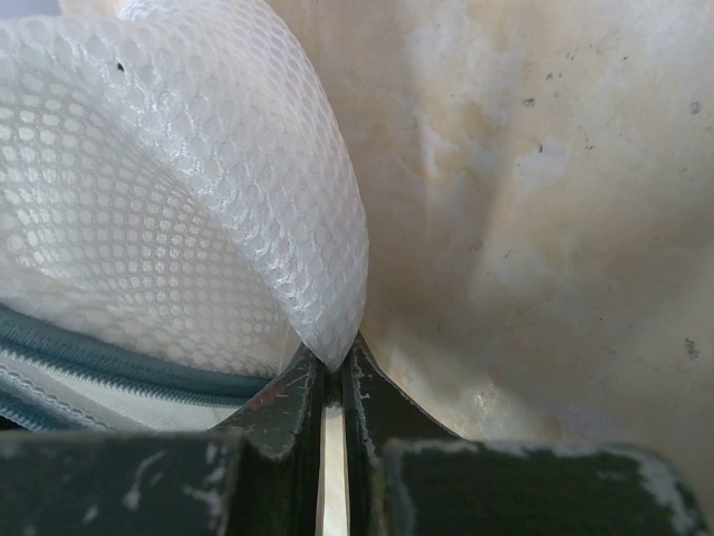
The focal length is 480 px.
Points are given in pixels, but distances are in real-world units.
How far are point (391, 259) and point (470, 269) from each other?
0.031 metres

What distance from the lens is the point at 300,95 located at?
112mm

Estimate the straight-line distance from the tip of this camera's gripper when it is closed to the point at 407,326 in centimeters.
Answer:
2.2

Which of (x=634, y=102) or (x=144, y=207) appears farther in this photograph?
(x=144, y=207)

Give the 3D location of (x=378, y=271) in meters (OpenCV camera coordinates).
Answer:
(0.006, 0.001, 0.146)

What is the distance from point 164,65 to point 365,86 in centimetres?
5.5

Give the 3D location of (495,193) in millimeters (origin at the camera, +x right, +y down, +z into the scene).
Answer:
(28, -15, 99)

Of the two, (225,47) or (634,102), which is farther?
(225,47)

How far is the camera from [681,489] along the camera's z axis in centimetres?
3.2

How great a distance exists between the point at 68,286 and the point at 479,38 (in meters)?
0.115

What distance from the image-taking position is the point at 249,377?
0.470ft

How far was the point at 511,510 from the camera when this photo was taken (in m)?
0.030

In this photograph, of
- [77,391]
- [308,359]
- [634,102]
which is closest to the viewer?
[634,102]

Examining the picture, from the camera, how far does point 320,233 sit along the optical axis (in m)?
0.109

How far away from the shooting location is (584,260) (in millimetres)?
86

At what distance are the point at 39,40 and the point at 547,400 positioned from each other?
124 mm

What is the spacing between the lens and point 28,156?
10.9 centimetres

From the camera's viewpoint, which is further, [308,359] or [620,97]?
[308,359]

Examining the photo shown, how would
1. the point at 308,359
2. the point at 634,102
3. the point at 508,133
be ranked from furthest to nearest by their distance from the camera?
the point at 308,359, the point at 508,133, the point at 634,102

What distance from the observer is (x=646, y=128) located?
7.1cm

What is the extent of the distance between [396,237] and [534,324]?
0.046 metres

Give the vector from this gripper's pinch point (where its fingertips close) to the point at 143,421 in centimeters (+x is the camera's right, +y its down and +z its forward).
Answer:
(-6.2, 2.7, 0.3)

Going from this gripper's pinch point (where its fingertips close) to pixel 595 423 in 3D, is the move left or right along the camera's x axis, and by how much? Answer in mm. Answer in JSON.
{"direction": "right", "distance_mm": 53}

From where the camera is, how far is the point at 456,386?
0.130 m

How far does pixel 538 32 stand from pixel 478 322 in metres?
0.063

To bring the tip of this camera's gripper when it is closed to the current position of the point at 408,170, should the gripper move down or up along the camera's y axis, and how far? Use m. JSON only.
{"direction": "up", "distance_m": 0.046}

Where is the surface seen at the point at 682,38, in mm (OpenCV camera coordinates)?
(43, -31, 64)
